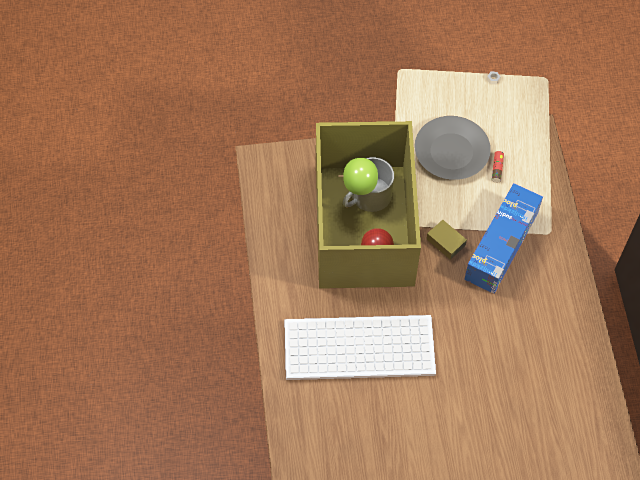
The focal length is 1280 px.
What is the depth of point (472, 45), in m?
4.03
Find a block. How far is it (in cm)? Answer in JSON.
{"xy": [446, 239], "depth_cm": 268.5}
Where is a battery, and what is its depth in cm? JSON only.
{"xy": [497, 166], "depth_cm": 277.9}
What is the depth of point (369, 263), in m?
2.56
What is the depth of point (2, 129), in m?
3.87
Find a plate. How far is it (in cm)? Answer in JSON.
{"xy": [452, 147], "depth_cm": 282.2}
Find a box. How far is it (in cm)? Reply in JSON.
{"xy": [503, 238], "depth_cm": 263.5}
